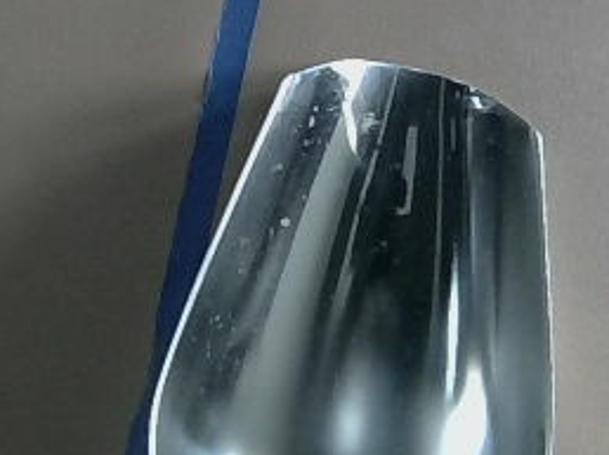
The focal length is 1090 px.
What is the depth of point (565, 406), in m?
0.30
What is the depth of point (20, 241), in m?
0.31
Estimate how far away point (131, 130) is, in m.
0.31
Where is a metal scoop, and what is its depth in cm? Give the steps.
Position in the image: (355, 399)
Endpoints: (161, 374), (551, 374)
Apparent size = 551 - 161 = 390 px
True size ~ 9.8 cm
Distance = focal length * true size / apparent size = 1090 * 9.8 / 390 = 27.4 cm
